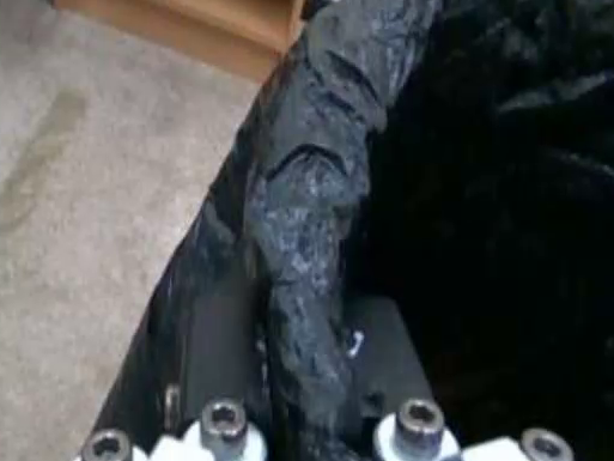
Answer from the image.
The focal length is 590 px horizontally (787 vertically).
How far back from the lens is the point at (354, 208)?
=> 11.5 cm
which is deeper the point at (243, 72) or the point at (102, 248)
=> the point at (243, 72)
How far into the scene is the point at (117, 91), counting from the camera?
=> 83.4 cm
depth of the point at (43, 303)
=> 53.4 cm
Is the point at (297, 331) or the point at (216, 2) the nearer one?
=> the point at (297, 331)
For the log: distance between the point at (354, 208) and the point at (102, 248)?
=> 54.9 cm
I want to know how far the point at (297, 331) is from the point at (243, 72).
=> 93.9 cm
